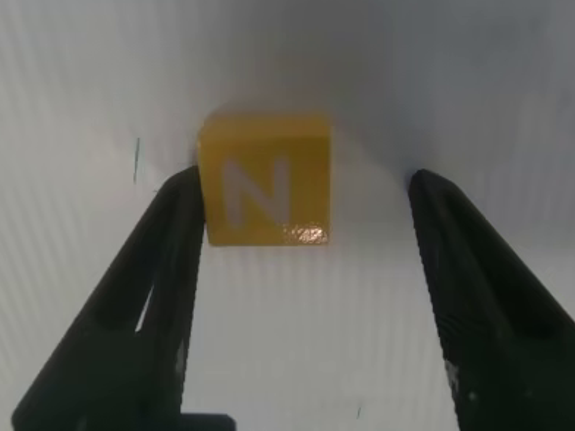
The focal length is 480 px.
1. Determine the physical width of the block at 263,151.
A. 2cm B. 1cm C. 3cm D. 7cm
C
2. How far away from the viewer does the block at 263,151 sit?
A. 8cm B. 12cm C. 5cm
B
